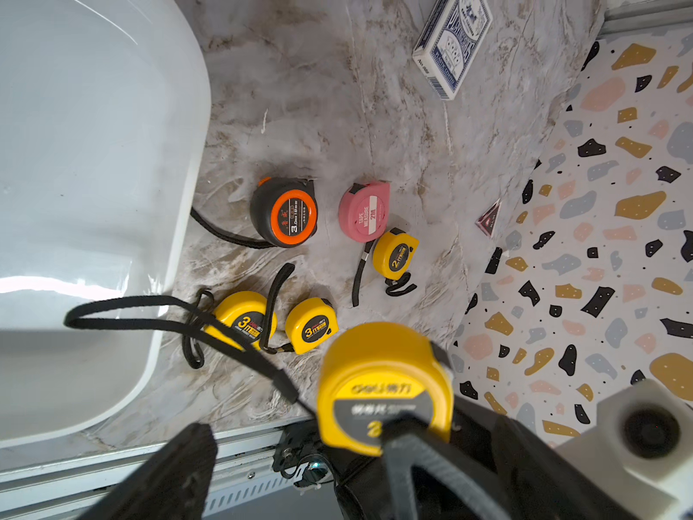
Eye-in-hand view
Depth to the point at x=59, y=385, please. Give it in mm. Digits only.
199

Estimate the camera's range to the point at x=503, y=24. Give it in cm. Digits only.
36.0

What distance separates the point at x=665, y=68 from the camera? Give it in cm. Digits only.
47.4

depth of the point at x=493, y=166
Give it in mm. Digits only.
454

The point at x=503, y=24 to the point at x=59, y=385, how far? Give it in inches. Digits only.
21.4

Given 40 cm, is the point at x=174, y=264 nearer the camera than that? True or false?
true

